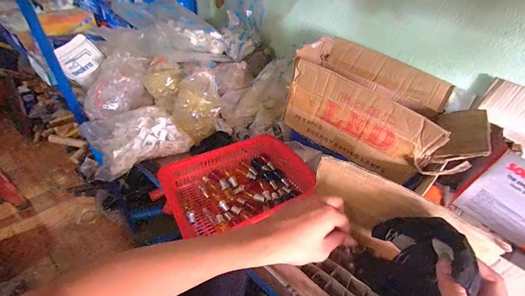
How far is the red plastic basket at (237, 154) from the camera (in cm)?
55.2
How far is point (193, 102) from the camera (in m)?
0.62
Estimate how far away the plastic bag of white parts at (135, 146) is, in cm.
64.0
